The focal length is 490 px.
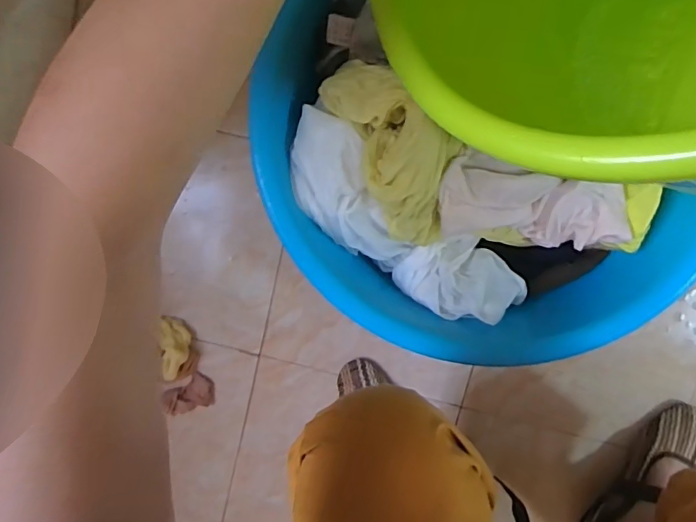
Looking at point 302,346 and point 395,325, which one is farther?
point 302,346

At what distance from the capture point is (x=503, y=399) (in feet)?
2.28

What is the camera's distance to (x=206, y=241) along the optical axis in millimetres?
688

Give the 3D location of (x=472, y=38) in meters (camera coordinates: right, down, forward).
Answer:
(0.112, -0.201, 0.440)

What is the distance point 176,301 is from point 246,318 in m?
0.10

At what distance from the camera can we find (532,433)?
2.298 ft

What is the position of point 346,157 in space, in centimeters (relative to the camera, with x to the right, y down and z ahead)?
(-0.2, -10.7, 50.8)

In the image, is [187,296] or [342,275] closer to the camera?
[342,275]

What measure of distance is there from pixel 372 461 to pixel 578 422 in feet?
1.67

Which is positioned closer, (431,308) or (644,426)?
(431,308)

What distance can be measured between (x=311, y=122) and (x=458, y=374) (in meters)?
0.40

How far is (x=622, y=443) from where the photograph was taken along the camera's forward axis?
2.243 ft

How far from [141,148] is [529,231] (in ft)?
1.42

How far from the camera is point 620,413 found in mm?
683

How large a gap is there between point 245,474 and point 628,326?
556 millimetres

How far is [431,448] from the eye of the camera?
0.30m

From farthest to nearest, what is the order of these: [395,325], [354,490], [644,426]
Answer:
[644,426], [395,325], [354,490]

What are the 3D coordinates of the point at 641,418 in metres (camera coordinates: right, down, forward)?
(0.407, 0.218, 0.676)

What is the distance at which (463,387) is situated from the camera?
69.1cm

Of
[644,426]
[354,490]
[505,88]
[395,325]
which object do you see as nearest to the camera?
[354,490]

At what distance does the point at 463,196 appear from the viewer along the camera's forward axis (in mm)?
486

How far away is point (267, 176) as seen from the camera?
0.51 meters

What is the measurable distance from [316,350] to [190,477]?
0.917 ft
